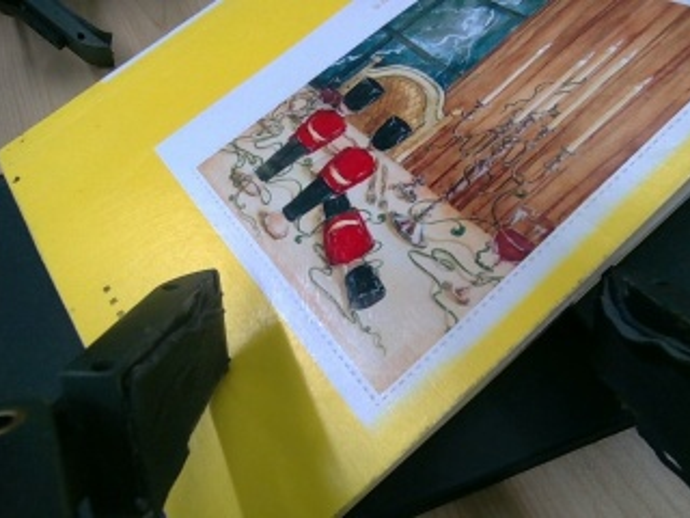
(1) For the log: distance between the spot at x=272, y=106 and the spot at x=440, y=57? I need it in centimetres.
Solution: 4.7 centimeters
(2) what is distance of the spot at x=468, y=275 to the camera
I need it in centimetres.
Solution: 9.3 centimeters
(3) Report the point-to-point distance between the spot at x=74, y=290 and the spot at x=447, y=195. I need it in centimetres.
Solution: 8.4 centimeters
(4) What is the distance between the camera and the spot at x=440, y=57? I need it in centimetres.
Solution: 12.2 centimeters
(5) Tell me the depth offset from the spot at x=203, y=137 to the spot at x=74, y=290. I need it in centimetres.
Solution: -2.6 centimeters
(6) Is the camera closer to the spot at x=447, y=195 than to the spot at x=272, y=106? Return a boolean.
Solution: true
